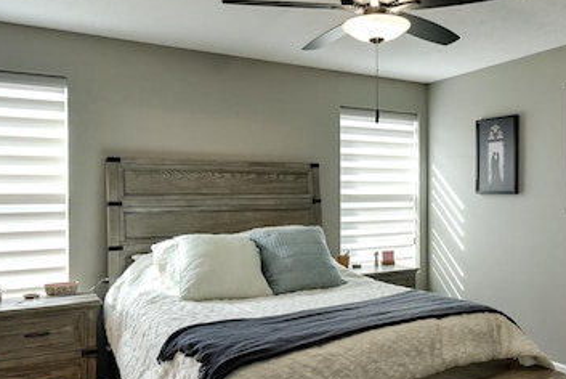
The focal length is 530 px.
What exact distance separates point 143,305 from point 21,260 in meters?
1.18

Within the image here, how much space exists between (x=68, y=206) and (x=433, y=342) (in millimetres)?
2617

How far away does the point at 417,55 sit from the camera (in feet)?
13.0

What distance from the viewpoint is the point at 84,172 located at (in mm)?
3796

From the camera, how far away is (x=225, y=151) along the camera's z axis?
4171mm

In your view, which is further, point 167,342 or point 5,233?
point 5,233

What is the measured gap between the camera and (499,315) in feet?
8.06

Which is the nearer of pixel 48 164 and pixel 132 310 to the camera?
pixel 132 310

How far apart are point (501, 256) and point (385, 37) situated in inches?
103

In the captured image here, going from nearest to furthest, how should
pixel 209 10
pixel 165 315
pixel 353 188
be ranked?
pixel 165 315 → pixel 209 10 → pixel 353 188

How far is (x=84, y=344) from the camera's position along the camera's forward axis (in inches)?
132

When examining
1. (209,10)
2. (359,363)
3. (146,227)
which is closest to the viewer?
(359,363)

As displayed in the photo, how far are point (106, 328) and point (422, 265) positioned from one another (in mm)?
2813

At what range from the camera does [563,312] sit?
357 cm

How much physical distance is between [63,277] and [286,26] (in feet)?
7.25

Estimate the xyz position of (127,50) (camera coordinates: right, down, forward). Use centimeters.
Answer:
(-105, -96, 391)

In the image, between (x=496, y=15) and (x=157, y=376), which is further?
(x=496, y=15)

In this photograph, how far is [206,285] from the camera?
3.08 m

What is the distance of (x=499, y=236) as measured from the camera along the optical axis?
13.5ft

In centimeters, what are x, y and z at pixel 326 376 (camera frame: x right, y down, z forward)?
(17, 72, 200)

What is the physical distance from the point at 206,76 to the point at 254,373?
2710mm

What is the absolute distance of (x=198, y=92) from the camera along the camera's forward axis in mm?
4098

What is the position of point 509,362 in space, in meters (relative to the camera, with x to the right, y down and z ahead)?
(1.12, 0.86, 2.44)
